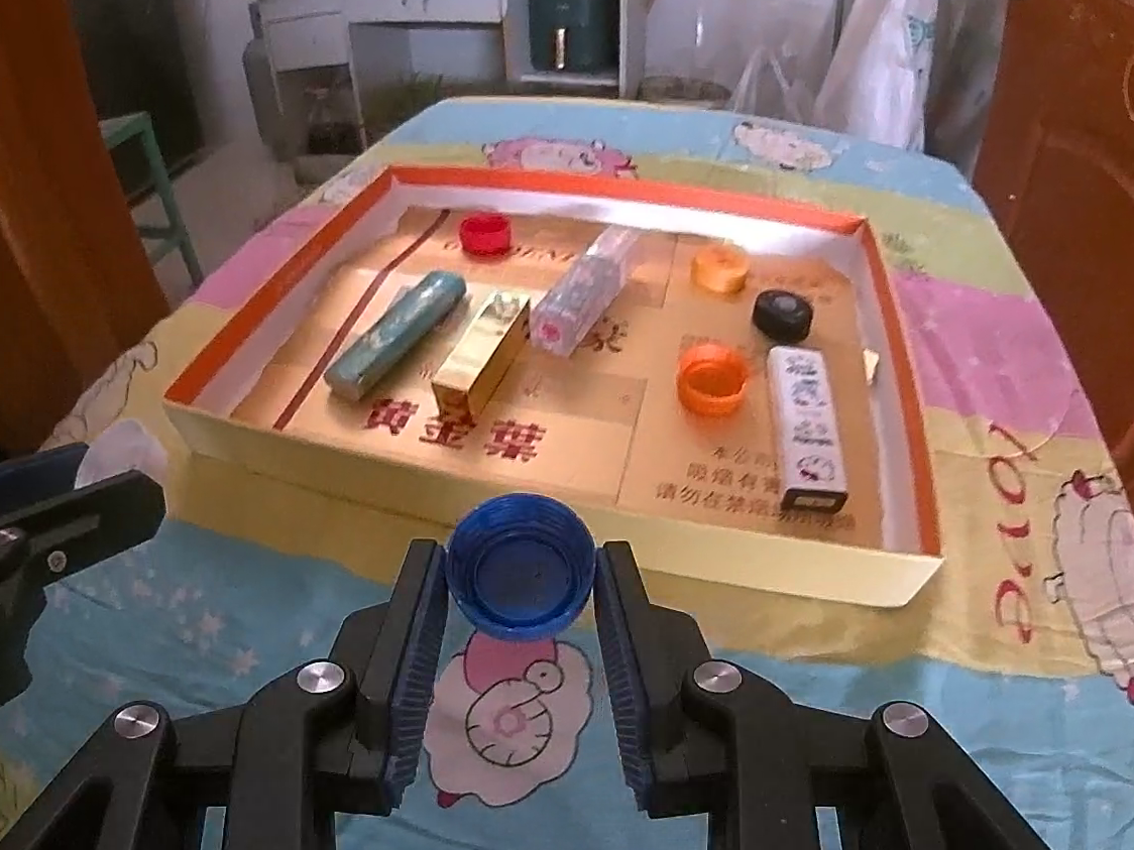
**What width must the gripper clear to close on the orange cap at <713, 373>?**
0.029 meters.

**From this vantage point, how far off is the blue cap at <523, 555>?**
0.122 meters.

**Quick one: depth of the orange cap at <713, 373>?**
0.253 meters.

